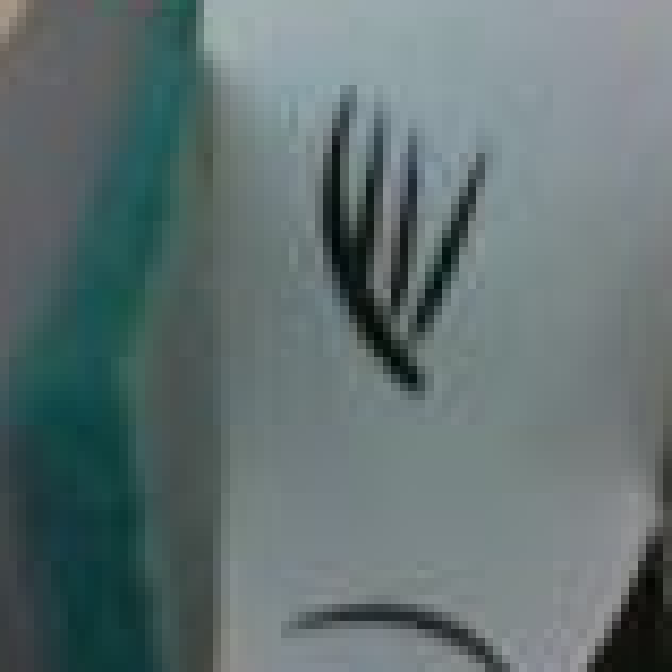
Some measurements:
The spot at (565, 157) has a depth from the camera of 73 mm.
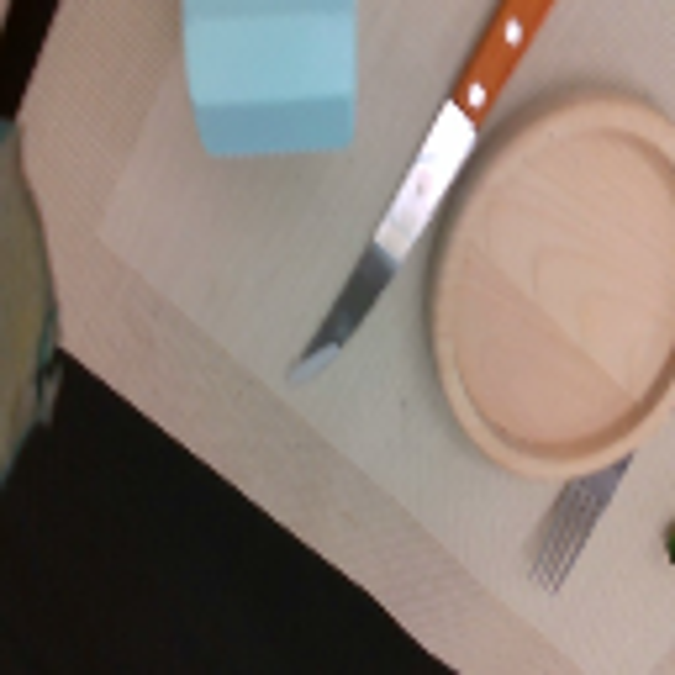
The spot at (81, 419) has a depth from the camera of 294 mm.
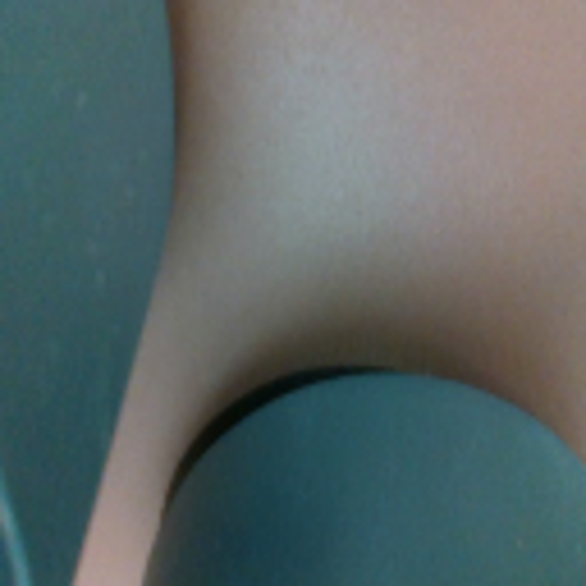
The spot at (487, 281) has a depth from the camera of 102 mm.
